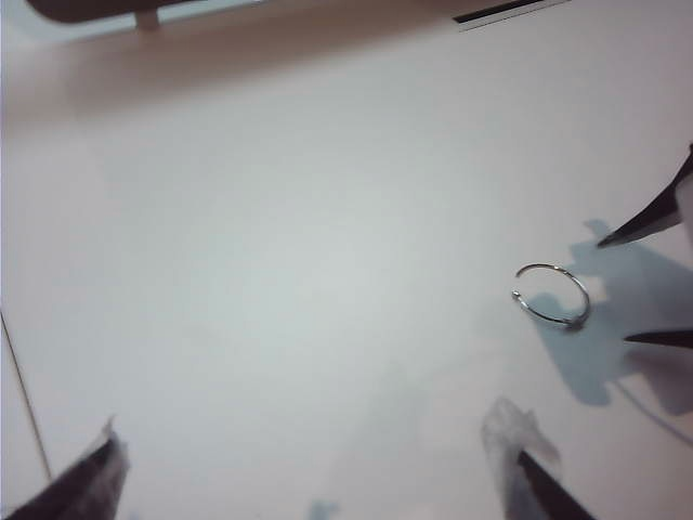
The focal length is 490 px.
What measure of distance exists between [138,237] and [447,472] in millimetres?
255

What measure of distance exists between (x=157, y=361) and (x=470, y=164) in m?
0.295

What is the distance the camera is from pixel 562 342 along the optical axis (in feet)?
1.079

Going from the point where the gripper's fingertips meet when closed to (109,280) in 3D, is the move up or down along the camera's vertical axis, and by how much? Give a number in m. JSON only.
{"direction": "up", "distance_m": 0.026}

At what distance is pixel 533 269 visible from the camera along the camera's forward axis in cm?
36.5

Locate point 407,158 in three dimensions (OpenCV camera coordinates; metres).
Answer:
(0.045, -0.089, 0.428)

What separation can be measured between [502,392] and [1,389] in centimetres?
28.9

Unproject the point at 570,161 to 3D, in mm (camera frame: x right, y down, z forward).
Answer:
(193, -90, 445)

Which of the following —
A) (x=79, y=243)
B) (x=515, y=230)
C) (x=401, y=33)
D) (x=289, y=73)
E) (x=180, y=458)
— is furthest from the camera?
(x=401, y=33)

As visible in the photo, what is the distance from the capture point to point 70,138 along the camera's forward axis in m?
0.402

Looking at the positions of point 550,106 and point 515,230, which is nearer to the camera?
point 515,230

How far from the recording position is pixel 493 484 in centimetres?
27.1

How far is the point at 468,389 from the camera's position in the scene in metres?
0.302

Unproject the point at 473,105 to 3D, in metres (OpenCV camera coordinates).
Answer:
(0.116, -0.153, 0.484)

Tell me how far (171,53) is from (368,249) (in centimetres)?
30.4

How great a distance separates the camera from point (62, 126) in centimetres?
41.0

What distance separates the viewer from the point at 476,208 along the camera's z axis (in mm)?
398

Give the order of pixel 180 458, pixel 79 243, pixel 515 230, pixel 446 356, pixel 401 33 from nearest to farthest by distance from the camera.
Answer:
pixel 180 458 → pixel 446 356 → pixel 79 243 → pixel 515 230 → pixel 401 33

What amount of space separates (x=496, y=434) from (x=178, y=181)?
0.291 metres

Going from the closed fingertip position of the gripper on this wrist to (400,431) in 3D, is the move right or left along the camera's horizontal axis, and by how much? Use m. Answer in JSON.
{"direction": "right", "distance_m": 0.035}

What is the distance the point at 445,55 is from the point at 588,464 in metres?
0.424

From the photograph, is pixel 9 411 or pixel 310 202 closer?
pixel 9 411

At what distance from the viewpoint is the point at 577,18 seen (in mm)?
617

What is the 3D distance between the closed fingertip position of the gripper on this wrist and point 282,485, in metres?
0.185

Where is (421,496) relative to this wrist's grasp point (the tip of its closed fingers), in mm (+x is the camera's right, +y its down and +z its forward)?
(44, 88, 168)

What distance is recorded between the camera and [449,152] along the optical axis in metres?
0.438
